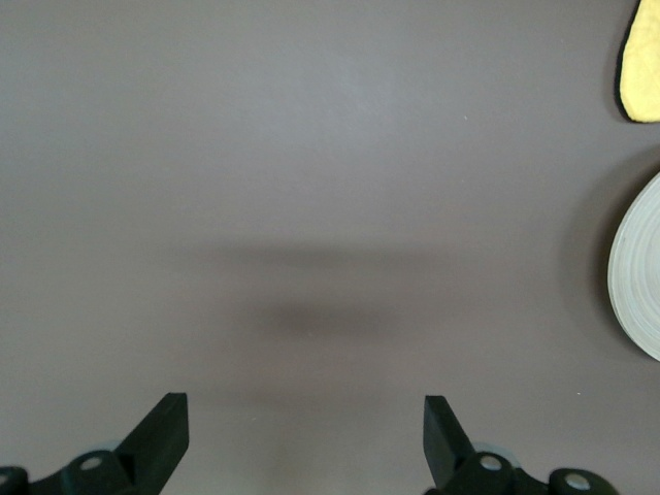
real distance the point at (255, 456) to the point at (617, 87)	67.5cm.
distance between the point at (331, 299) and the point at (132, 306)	26.4cm.
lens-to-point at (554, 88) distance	47.0cm.
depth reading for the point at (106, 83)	46.7cm.
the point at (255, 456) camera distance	57.6cm.
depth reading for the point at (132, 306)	52.6cm.
